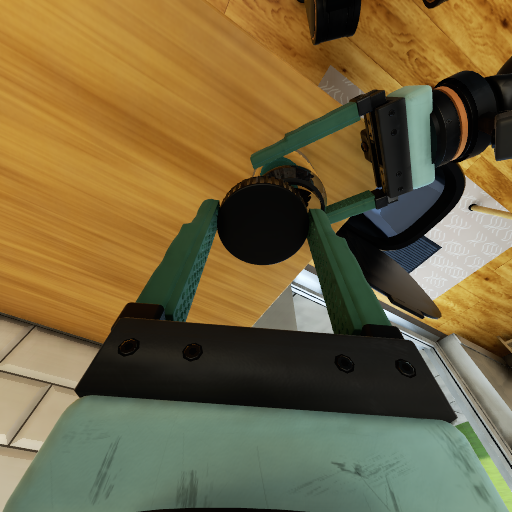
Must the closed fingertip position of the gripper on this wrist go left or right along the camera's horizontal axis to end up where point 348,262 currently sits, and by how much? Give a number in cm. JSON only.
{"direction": "right", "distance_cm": 3.8}

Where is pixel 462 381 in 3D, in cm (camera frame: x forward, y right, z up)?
(168.9, 147.9, -89.9)

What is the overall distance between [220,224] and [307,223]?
57 mm

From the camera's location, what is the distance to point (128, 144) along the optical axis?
0.992ft

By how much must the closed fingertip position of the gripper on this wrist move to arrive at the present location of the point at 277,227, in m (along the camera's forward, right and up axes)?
(-0.011, 0.009, -0.010)

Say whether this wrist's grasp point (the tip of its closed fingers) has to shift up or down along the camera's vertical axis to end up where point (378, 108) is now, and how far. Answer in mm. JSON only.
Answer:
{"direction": "up", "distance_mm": 88}

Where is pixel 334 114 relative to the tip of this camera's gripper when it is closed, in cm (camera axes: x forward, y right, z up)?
(3.1, 6.0, 9.0)

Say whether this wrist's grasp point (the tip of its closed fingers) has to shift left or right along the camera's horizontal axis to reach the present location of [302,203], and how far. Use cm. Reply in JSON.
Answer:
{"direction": "right", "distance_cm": 2.3}

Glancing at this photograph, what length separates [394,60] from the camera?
0.94 meters

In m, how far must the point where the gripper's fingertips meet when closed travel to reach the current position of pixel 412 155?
0.15

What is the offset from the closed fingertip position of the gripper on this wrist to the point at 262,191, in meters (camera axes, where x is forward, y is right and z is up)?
(-0.025, -0.001, 0.010)

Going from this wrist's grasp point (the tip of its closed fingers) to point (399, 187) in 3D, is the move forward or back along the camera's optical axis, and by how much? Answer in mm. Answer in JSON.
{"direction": "forward", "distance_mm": 55}

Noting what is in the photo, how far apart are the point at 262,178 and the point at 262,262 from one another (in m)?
0.06

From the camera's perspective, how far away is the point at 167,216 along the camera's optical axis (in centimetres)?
36.0

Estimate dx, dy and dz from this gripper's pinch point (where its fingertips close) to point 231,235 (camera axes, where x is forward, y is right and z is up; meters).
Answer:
(-0.007, -0.022, -0.015)

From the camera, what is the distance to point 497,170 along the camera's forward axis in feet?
3.85

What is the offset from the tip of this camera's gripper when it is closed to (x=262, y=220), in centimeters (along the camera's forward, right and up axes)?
(-1.4, -0.1, -0.6)

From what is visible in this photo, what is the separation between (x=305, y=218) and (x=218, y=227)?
0.187 ft

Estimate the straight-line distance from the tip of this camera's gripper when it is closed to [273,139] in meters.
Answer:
0.17

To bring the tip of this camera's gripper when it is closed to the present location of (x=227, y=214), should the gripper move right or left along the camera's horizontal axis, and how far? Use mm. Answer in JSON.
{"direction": "left", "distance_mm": 23}
